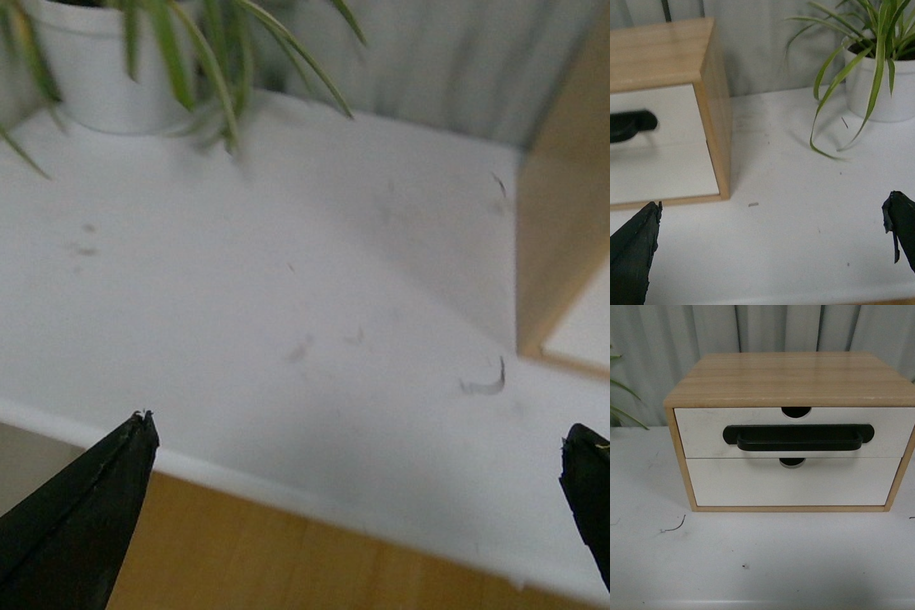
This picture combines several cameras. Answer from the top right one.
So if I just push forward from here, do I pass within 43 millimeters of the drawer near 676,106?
No.
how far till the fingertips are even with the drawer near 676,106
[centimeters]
22.0 centimeters forward.
